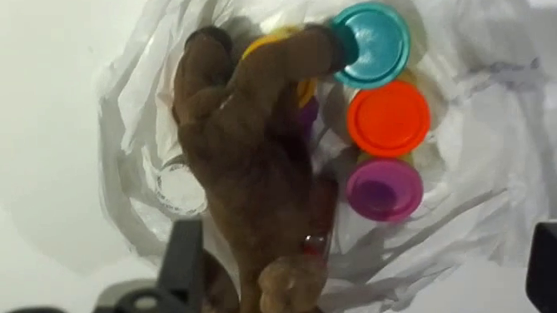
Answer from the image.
Any idea how wide the teal lid at [370, 28] is? Roughly is fine. Write numbers in words.
Answer: Four centimetres
